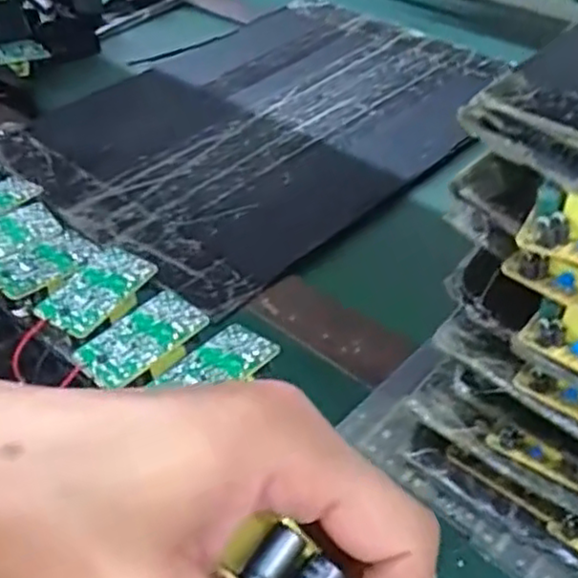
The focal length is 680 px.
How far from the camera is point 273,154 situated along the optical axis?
0.626 m

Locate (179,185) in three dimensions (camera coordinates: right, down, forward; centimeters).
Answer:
(-9.5, -9.0, 60.0)

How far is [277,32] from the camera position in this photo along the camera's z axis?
804 mm

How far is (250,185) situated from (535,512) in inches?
14.22

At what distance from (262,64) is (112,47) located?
0.220m

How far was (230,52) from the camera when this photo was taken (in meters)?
0.774

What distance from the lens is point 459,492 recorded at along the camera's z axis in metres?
0.365

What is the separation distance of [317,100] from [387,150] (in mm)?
112

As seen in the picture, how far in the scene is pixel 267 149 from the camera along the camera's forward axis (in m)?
0.633

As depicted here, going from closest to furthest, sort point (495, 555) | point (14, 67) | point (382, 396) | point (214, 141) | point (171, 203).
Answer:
point (495, 555) < point (382, 396) < point (171, 203) < point (214, 141) < point (14, 67)

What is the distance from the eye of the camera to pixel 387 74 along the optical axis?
0.721 meters

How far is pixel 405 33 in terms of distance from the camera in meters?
0.786

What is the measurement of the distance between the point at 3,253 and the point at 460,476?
0.297 m

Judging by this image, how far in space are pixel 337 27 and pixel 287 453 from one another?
746 millimetres

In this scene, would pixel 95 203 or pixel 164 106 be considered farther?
pixel 164 106

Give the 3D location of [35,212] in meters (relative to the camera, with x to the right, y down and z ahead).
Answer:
(-0.163, -0.049, 0.450)

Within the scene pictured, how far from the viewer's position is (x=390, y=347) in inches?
18.36

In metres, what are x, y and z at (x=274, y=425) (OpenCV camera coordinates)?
(-0.003, 0.033, 0.165)

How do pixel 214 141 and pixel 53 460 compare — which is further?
pixel 214 141

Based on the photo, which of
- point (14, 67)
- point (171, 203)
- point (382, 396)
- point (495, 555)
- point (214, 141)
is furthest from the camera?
point (14, 67)

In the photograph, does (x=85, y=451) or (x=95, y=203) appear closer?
(x=85, y=451)

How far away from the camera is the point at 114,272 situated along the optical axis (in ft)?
1.318
